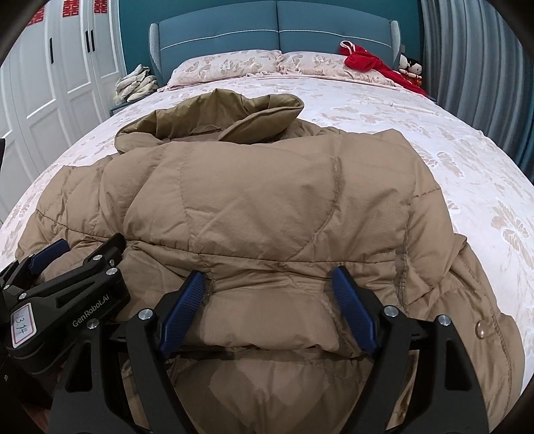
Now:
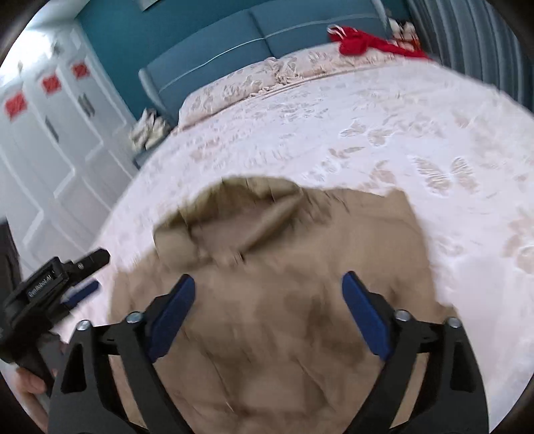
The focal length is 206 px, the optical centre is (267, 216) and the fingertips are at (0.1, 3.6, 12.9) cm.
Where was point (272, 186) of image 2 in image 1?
[270, 99]
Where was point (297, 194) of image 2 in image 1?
[296, 107]
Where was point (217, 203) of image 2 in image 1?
[199, 116]
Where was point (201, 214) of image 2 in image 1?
[179, 121]
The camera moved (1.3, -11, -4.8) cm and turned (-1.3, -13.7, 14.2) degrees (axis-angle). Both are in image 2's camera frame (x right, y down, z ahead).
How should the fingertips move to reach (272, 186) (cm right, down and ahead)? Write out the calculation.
Same point in image 1: (270, 99)
Lens distortion: too large to triangulate
Depth ≈ 25.7 cm
Right of the camera = (x - centre x) × depth / focal length = (272 - 267) × 25.7 / 206 = 0.6 cm
Down from the camera = (y - centre y) × depth / focal length = (186 - 216) × 25.7 / 206 = -3.7 cm
Offset = (right, down, depth) - fingertips = (0.6, -3.7, 25.7) - (0.1, 3.6, 12.9) = (0.5, -7.3, 12.8) cm
Between the fingers? no
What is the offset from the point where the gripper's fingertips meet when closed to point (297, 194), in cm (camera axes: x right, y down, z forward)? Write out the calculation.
Same point in image 1: (296, 107)
Lens distortion: too large to triangulate
Depth ≈ 23.6 cm
Right of the camera = (x - centre x) × depth / focal length = (297 - 267) × 23.6 / 206 = 3.4 cm
Down from the camera = (y - centre y) × depth / focal length = (194 - 216) × 23.6 / 206 = -2.5 cm
Offset = (right, down, depth) - fingertips = (3.4, -2.5, 23.6) - (0.1, 3.6, 12.9) = (3.3, -6.1, 10.7) cm
Between the fingers? no
